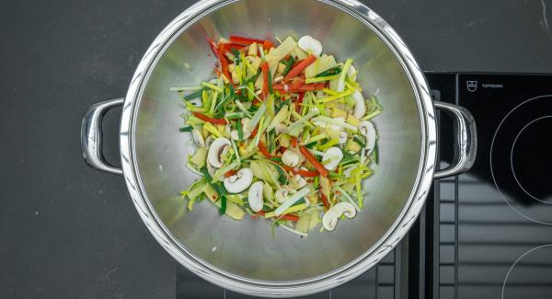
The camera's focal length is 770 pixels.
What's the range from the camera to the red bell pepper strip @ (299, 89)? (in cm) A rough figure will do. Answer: About 94 cm
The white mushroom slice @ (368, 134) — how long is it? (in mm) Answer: About 40 mm
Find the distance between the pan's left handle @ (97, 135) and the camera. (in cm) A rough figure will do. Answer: About 90 cm
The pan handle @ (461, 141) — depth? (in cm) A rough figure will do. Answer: About 90 cm
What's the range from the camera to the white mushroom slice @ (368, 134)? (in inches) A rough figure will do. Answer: About 37 in
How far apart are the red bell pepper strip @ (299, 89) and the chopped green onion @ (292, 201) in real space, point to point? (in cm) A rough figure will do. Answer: About 14 cm
